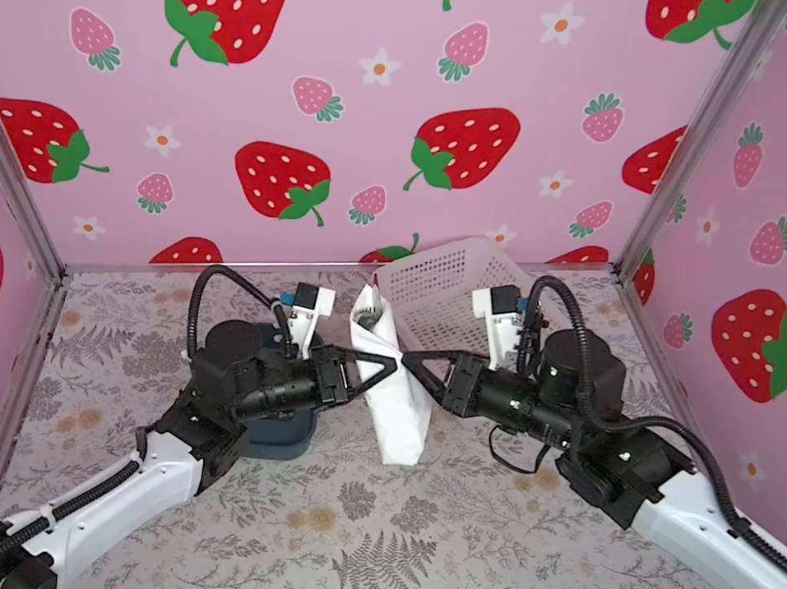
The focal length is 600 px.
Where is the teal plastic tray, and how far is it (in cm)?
(285, 439), 91.4 cm
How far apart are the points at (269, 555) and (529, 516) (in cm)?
39.5
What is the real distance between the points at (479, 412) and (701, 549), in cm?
22.6
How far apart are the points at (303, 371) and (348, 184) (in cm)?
58.2
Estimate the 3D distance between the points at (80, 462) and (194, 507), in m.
0.207
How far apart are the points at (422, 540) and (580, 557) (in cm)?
22.8
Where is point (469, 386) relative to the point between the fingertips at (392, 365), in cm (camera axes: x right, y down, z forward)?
6.7, 1.6, -8.8
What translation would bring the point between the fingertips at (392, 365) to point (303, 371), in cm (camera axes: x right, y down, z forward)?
-10.4, 0.4, -4.2
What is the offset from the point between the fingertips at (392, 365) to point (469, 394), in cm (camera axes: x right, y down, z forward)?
6.7, 2.5, -8.7
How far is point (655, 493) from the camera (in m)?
0.510
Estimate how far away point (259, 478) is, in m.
0.951
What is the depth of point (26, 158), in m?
1.077
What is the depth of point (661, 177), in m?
1.112
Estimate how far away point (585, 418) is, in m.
0.533
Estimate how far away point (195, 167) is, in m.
1.106
